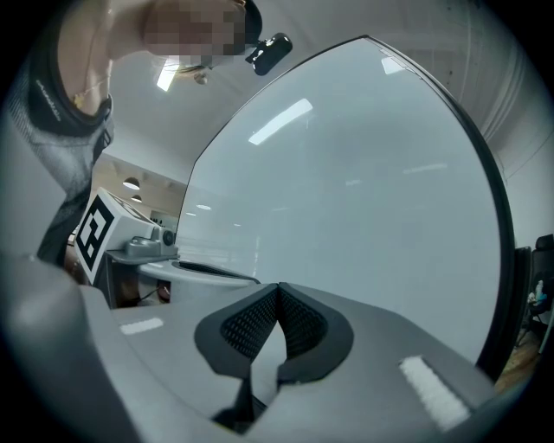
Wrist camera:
Which one is closer up, the spot at x=333, y=122 or the spot at x=345, y=226?
Answer: the spot at x=345, y=226
What's the depth of the spot at x=227, y=212 in this frame?
Answer: 29.9 cm
Tell me whether the spot at x=248, y=167 is closer to the camera than the spot at x=204, y=211. Return a boolean.
Answer: true
Any idea how far the spot at x=306, y=242 is from the spot at x=227, y=212?
Answer: 21.7 cm
Measure the straight-line distance from the spot at x=204, y=211 to the spot at x=333, y=122.
Answer: 42.3 cm
Roughly how far is the spot at x=345, y=226 from the spot at x=248, y=167 in the actual scene?
Answer: 24.1 cm
What depth does the camera see the spot at x=222, y=264 at?
Answer: 27.4 cm
Depth to the spot at x=306, y=242, please.
Answer: 15.7 cm
